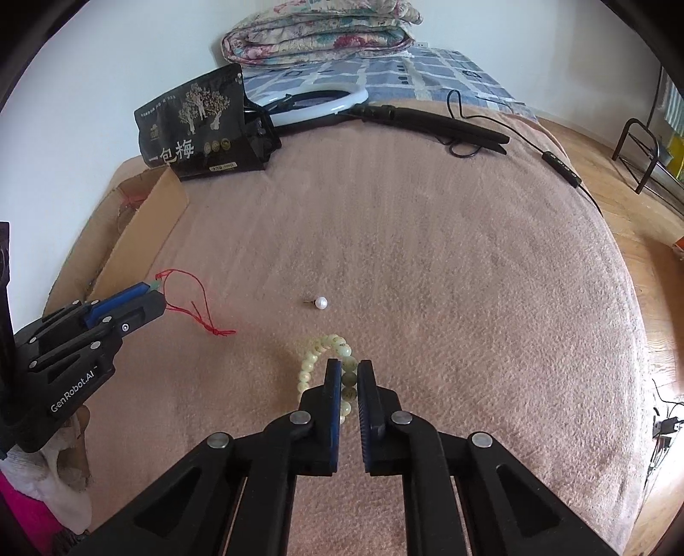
From the lens, the single pearl at pixel [321, 303] is about 7.5 inches away.
The point at [197, 287] appears at a camera distance of 8.7 inches.
In this image, the depth of the point at [188, 175] is roughly 12.6 inches.
The range from the camera to the point at [517, 192] is 9.0 inches.
The scene depth at the point at [354, 372] is 4.8 inches.
Of the point at [206, 237] and the point at [189, 156], the one with the larger depth is the point at [189, 156].
The point at [403, 405] lies at roughly 6.0 inches from the camera.
